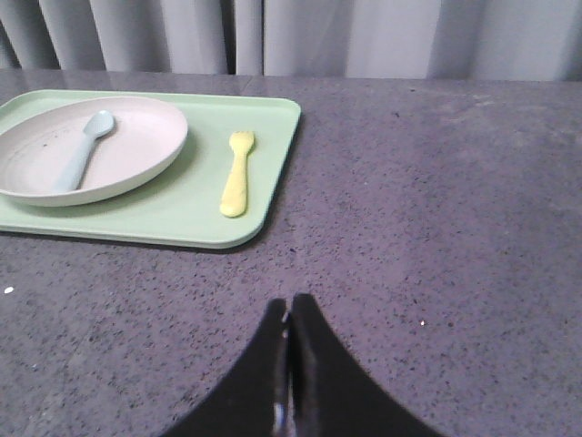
Prompt: Pixel 180,317 vs pixel 30,423: how much deeper into the scene is the first? No need to be exact.
Response: Looks like 0.06 meters.

Prompt: Depth to pixel 157,381, please. No need to be exact.
Response: Around 0.27 meters.

Prompt: Along the viewing direction, how far away is pixel 37,194? No need to be exact.
Response: Its depth is about 0.41 meters.

